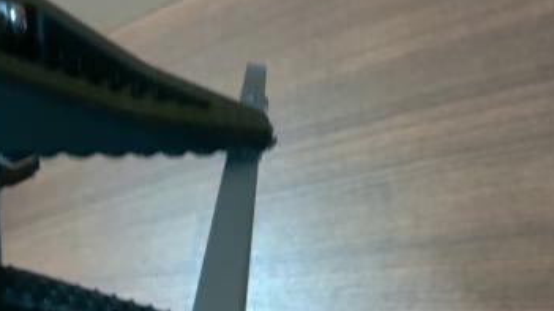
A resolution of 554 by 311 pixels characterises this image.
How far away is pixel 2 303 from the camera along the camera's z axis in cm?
15.4

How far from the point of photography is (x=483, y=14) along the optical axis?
0.37m

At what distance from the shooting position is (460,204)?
0.32 meters

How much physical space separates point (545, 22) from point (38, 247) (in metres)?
0.52

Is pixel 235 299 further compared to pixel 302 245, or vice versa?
pixel 302 245

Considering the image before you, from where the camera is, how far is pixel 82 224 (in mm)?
529

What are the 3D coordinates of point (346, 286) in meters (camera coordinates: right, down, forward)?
(0.046, 0.087, 0.336)

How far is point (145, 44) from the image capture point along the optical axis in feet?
2.02

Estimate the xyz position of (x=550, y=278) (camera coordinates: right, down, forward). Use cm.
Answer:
(14.9, 6.7, 27.3)

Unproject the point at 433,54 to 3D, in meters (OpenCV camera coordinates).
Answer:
(0.115, -0.074, 0.382)

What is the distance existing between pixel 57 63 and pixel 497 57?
31.0 centimetres

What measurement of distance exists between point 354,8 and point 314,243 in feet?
0.69

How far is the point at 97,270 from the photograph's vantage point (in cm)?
48.4

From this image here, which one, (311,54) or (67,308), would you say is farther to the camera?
(311,54)

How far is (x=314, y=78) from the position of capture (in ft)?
1.44

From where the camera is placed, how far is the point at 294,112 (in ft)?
1.42

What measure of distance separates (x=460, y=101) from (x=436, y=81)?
2.7cm

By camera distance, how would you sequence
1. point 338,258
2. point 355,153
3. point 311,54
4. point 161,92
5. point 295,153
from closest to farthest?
point 161,92 < point 338,258 < point 355,153 < point 295,153 < point 311,54

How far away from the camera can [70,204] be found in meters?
0.56

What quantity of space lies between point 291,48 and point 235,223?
1.270 ft

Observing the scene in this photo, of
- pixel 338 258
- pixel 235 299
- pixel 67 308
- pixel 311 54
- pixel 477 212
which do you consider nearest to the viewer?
pixel 235 299

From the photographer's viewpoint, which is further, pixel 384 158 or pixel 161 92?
pixel 384 158

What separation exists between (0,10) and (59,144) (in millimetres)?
38
